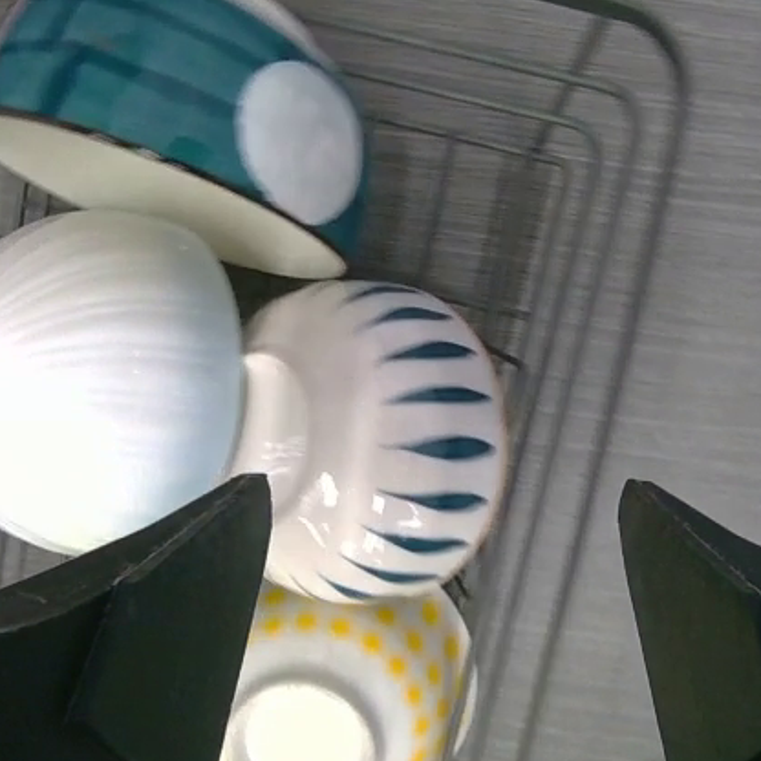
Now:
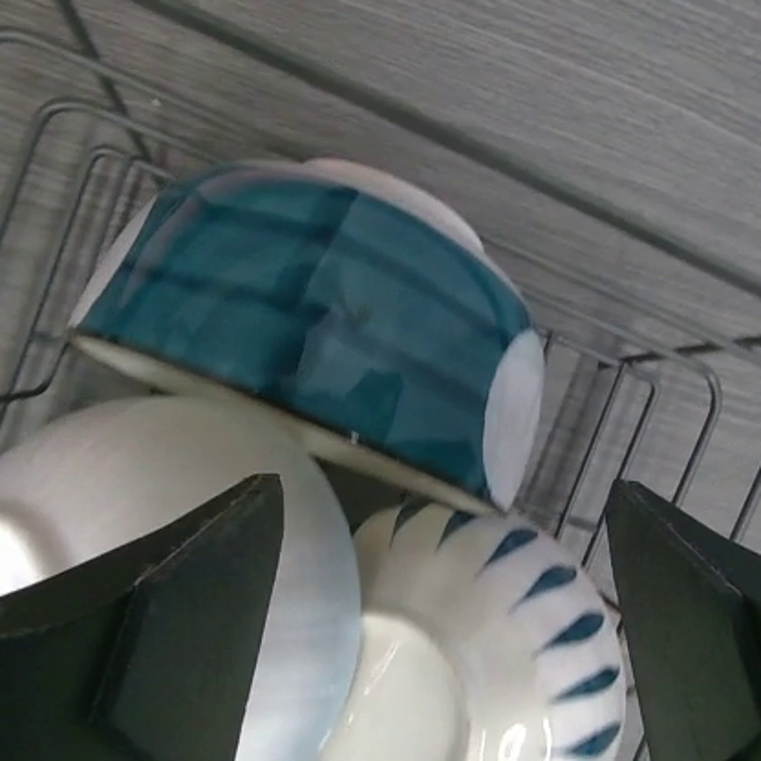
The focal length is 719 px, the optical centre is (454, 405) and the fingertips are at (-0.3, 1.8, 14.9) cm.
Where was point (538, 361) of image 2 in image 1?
[311, 95]
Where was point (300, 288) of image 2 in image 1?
[60, 30]
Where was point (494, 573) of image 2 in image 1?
[347, 309]
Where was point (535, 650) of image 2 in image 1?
[374, 360]
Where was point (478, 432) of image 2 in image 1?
[229, 133]
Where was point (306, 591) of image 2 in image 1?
[178, 325]
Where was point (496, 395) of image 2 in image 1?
[256, 108]
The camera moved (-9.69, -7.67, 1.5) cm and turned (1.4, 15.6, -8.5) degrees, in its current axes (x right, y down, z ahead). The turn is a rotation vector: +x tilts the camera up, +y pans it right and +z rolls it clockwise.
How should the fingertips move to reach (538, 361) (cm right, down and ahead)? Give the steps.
In image 1: (311, 95)
Lens distortion: small
Without the rotation = (311, 95) rotated by (-1.4, -15.6, 8.5) degrees = (146, 55)
Parallax in x = 146 - 538 = -392 px
Pixels from centre = 146 - 454 = -308 px
Depth = (focal length * move right - pixels from centre * move ahead) / parallax = (719 * (-9.69) - (-308) * 1.5) / (-392) = (-6967.11 - (-462)) / (-392) = -6505.11 / (-392) = 16.6 cm
Right of the camera = (x - centre x) * depth / focal length = (538 - 454) * 16.6 / 719 = 1.9 cm
Down from the camera = (y - centre y) * depth / focal length = (361 - 405) * 16.6 / 719 = -1.0 cm
From the fingertips = (right, down, depth) - fingertips = (1.9, -1.0, 16.6) - (-0.3, 1.8, 14.9) = (2.2, -2.8, 1.7) cm
If I closed now, would that point be between the fingertips? no
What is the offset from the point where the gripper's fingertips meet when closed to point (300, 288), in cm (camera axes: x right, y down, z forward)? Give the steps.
In image 1: (60, 30)
Lens distortion: small
Without the rotation = (60, 30) rotated by (-1.4, -15.6, 8.5) degrees = (-160, -103)
Parallax in x = -160 - 300 = -460 px
Pixels from centre = -160 - 454 = -614 px
Depth = (focal length * move right - pixels from centre * move ahead) / parallax = (719 * (-9.69) - (-614) * 1.5) / (-460) = (-6967.11 - (-921)) / (-460) = -6046.11 / (-460) = 13.1 cm
Right of the camera = (x - centre x) * depth / focal length = (300 - 454) * 13.1 / 719 = -2.8 cm
Down from the camera = (y - centre y) * depth / focal length = (288 - 405) * 13.1 / 719 = -2.1 cm
From the fingertips = (right, down, depth) - fingertips = (-2.8, -2.1, 13.1) - (-0.3, 1.8, 14.9) = (-2.5, -3.9, -1.8) cm
If I closed now, would that point be between the fingertips? no
